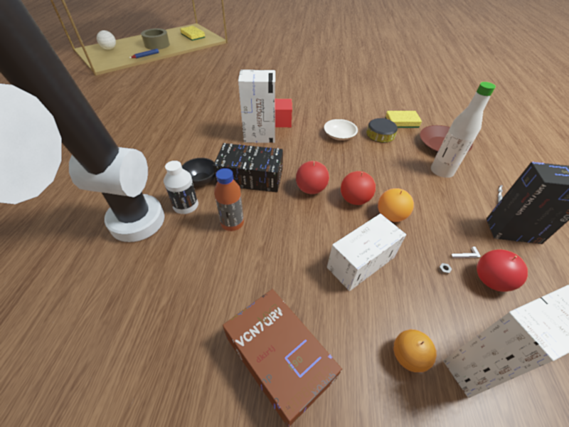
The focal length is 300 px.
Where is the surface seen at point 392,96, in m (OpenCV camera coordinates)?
(0.381, -0.414, 1.072)

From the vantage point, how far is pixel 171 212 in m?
0.686

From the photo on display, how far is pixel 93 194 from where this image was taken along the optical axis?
2.354 feet

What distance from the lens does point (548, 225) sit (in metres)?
0.607

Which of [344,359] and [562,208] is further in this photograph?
[562,208]

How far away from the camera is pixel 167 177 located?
62.3 cm

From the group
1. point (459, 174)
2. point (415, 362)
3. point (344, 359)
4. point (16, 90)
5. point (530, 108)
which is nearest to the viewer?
point (16, 90)

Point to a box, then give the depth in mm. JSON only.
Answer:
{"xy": [252, 166], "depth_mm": 700}

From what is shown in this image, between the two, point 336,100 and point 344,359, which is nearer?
point 344,359

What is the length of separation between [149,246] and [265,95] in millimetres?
454

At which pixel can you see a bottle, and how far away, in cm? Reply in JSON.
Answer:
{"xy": [180, 188], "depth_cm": 62.9}

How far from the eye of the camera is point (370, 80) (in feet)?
3.773

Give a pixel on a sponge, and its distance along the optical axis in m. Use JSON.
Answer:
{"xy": [404, 119], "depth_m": 0.927}

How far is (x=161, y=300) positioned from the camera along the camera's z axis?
21.47 inches

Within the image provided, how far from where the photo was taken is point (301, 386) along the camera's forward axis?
1.336ft

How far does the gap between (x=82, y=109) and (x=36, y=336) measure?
0.376 metres

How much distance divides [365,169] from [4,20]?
2.325 ft

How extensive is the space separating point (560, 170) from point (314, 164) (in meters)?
0.459

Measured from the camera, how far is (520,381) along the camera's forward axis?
471 mm

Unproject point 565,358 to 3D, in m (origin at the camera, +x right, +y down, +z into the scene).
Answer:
(0.458, 0.236, 0.495)
